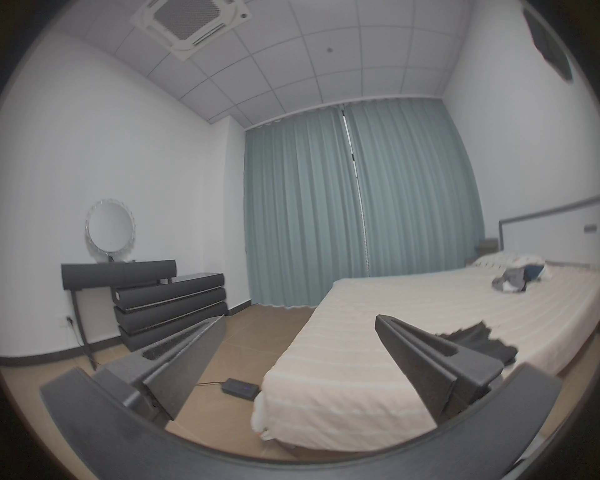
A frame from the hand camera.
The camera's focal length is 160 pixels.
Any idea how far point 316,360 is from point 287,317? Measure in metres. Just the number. 1.480
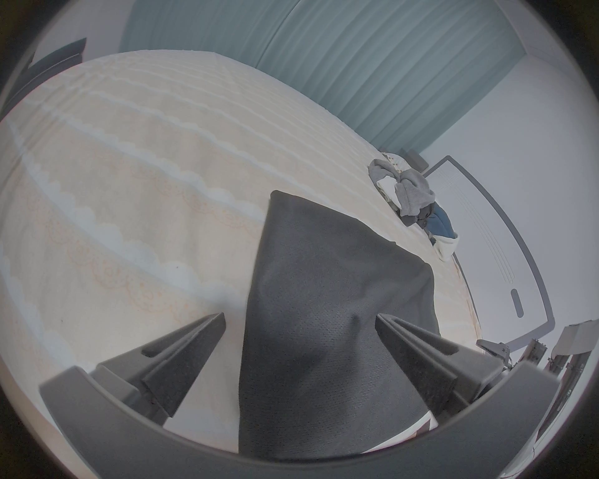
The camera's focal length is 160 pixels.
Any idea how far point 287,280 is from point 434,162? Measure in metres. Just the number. 1.805
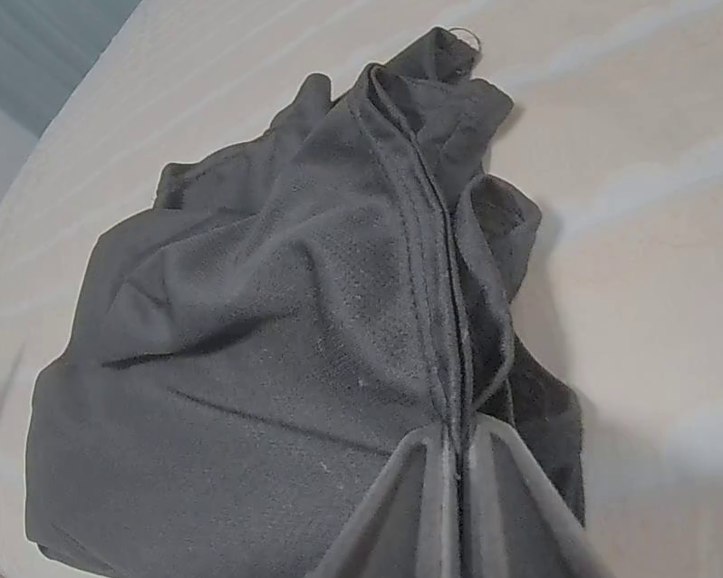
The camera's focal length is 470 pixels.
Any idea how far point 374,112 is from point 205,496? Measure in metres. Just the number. 0.155
